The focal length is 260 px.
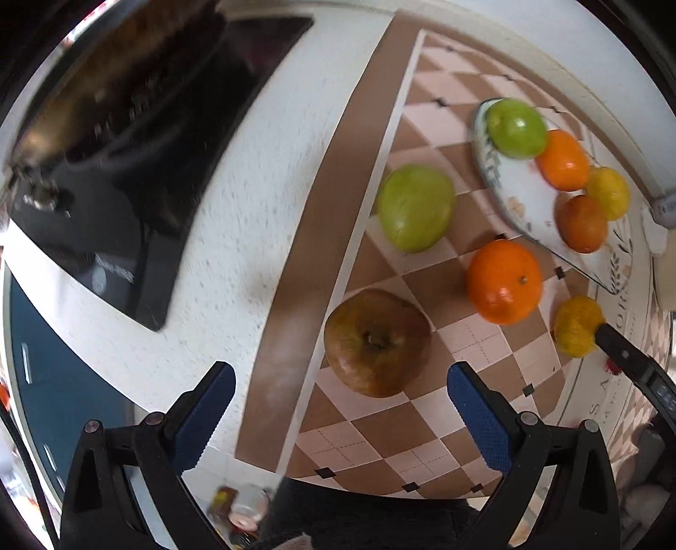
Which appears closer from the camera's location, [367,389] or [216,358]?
[367,389]

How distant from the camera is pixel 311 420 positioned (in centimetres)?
17.9

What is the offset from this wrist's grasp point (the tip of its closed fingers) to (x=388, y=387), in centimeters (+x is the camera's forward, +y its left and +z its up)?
(0.1, -2.7, -1.9)

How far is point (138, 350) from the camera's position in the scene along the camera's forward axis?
0.587 feet

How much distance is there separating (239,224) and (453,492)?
1.023 feet

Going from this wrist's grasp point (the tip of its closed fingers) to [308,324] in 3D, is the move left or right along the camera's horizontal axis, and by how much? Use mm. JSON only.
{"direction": "left", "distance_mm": 22}

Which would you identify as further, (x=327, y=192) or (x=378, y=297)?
(x=327, y=192)

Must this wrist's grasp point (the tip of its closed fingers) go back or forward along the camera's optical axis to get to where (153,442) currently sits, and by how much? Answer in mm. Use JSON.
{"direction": "back", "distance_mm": 83}

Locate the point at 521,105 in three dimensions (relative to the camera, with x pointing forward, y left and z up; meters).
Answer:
(0.134, -0.149, 0.150)

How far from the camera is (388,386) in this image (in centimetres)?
13.1

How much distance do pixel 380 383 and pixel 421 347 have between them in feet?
0.098

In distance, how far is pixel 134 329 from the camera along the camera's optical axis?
0.179 m

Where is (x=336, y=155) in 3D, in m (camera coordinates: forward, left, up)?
(0.184, 0.003, 0.103)

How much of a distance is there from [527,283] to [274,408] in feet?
0.661

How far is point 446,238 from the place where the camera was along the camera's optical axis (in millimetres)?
183

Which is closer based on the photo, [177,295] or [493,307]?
[493,307]

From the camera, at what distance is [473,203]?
18.4 cm

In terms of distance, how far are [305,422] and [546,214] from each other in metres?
0.277

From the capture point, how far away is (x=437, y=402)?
0.180 m

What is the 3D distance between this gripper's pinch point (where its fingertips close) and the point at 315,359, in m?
0.055

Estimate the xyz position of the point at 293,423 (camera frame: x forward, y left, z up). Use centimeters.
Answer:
(17.9, 3.6, -10.5)

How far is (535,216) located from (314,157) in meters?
0.197

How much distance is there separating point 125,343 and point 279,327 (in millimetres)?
162

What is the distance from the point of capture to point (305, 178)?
18.4cm

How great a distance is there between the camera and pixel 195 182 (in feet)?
0.591
